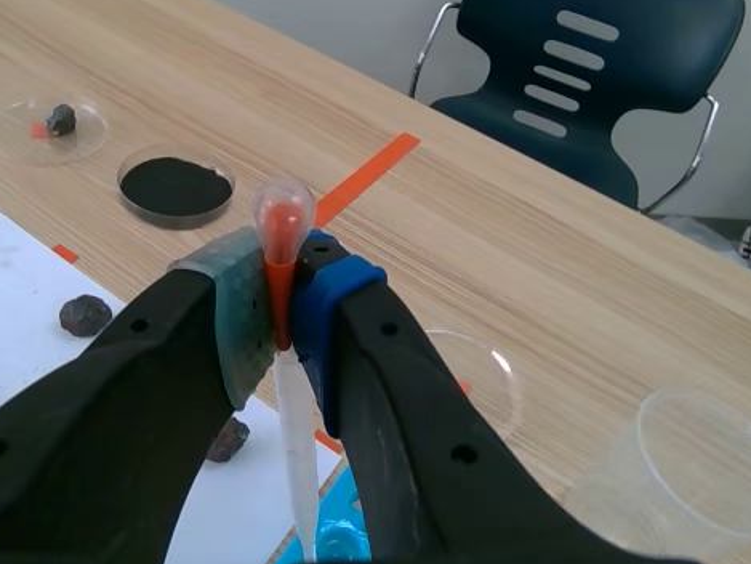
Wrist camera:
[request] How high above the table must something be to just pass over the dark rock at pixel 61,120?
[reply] 0.019 metres
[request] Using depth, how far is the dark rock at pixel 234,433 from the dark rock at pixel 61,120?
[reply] 0.311 metres
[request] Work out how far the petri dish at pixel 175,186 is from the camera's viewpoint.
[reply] 0.489 metres
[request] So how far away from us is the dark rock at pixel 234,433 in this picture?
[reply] 0.336 metres
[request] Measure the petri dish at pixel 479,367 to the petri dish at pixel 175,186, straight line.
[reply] 0.265 metres
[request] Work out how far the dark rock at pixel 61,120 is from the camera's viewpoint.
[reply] 0.503 metres
